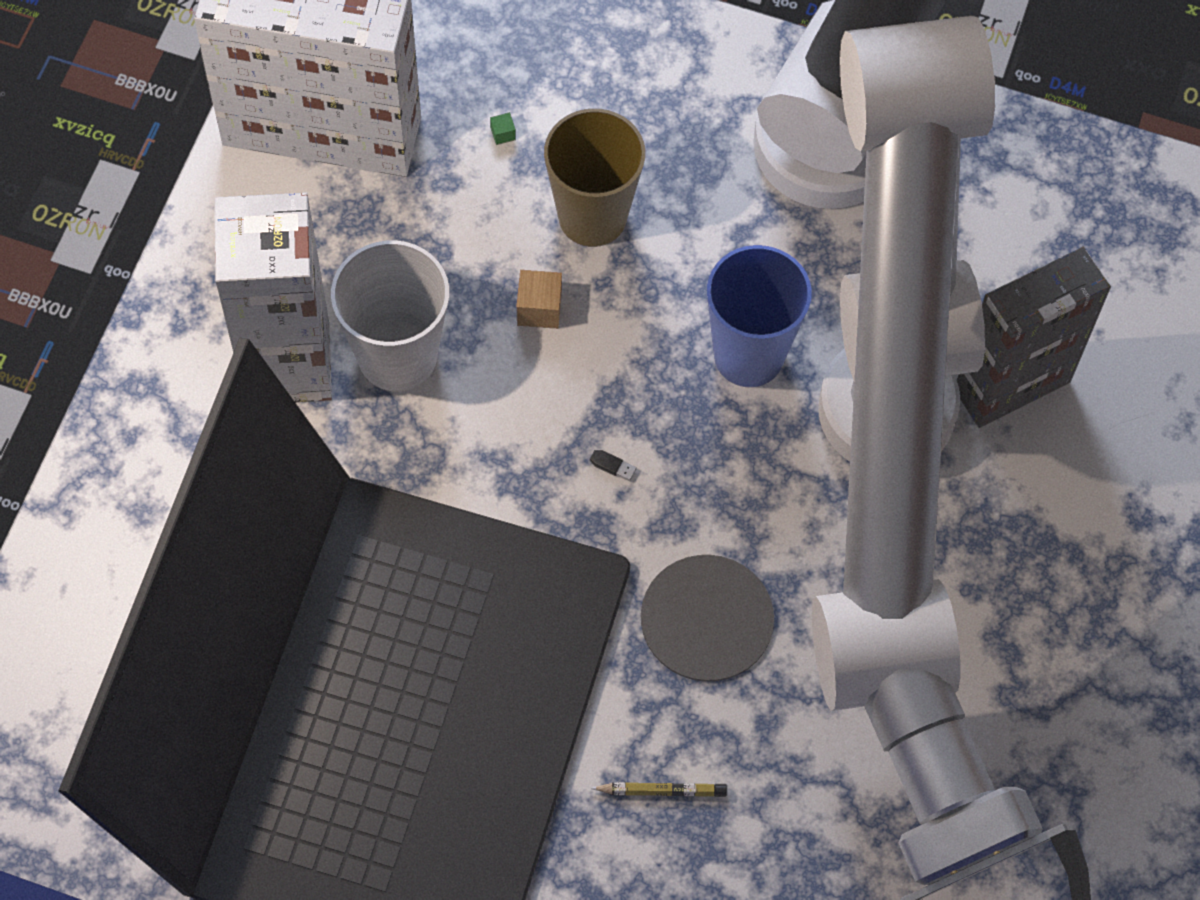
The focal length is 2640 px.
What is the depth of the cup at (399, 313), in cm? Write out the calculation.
Actual size ≈ 11.9 cm
Opposite edges: (368, 245), (428, 376)
Size in the image = √((428 - 368)² + (376 - 245)²) = 144 px
Depth = focal length × actual size / size in the image = 2640 × 11.9 / 144 = 218.2 cm
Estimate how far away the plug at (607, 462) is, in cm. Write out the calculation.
Actual size ≈ 3.7 cm
Opposite edges: (591, 455), (633, 474)
Size in the image = √((633 - 591)² + (474 - 455)²) = 46 px
Depth = focal length × actual size / size in the image = 2640 × 3.7 / 46 = 212.3 cm
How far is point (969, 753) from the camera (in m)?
1.87
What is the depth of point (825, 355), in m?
2.15
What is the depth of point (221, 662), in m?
1.93
